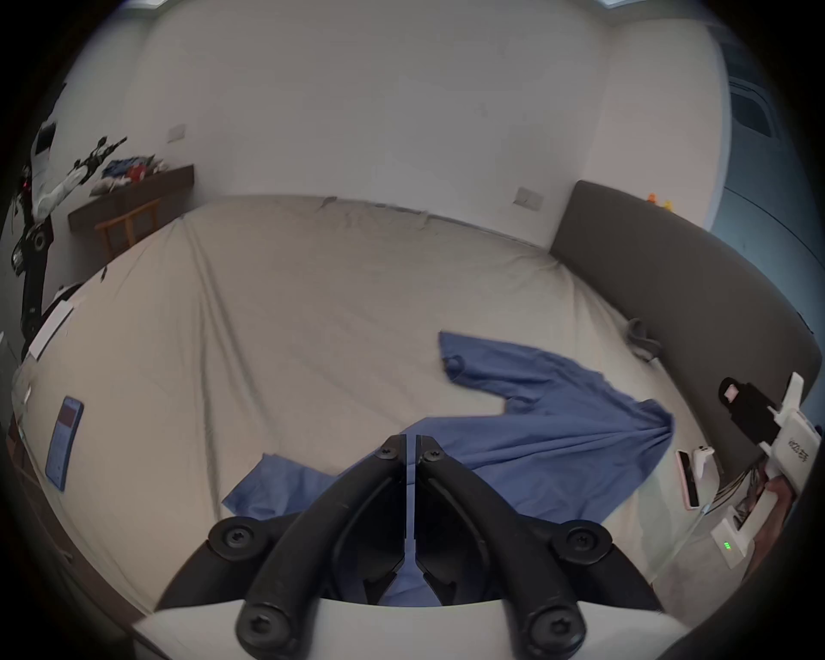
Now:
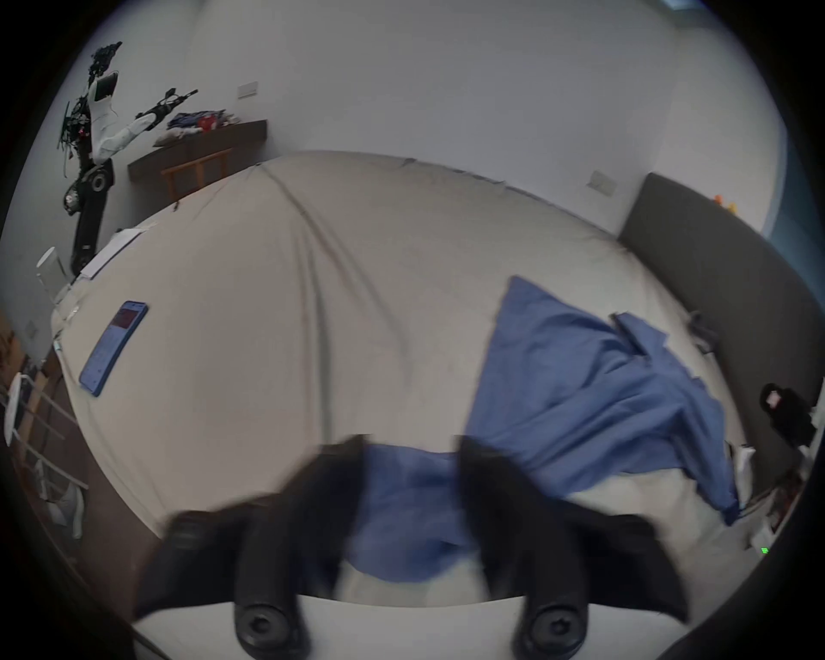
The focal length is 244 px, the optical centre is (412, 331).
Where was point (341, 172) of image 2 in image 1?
[254, 225]
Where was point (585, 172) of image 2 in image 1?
[510, 189]
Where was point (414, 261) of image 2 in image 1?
[300, 342]
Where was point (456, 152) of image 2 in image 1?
[377, 185]
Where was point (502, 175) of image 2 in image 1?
[425, 204]
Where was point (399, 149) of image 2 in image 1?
[320, 188]
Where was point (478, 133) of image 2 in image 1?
[397, 164]
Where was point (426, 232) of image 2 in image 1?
[321, 299]
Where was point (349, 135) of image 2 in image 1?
[271, 177]
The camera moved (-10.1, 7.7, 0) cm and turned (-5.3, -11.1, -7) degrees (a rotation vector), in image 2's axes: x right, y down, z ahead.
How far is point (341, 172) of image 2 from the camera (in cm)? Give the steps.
Match in image 1: (254, 225)
Lens distortion: too large to triangulate
Depth by eye ≈ 73.2 cm
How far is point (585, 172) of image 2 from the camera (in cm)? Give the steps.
Match in image 1: (510, 189)
Lens distortion: too large to triangulate
Depth by eye ≈ 92.1 cm
